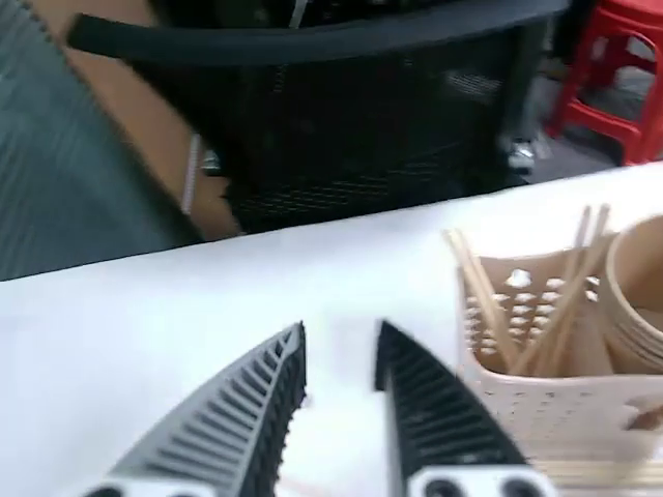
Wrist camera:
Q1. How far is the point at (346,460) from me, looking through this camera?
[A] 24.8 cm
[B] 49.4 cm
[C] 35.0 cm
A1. C

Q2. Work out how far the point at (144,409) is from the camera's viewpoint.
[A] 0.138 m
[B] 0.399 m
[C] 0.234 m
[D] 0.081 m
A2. B

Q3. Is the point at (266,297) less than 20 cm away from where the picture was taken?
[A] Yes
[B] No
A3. B

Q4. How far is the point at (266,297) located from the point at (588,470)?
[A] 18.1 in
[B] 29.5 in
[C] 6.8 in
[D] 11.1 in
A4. D

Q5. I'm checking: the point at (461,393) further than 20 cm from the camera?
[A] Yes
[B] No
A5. B

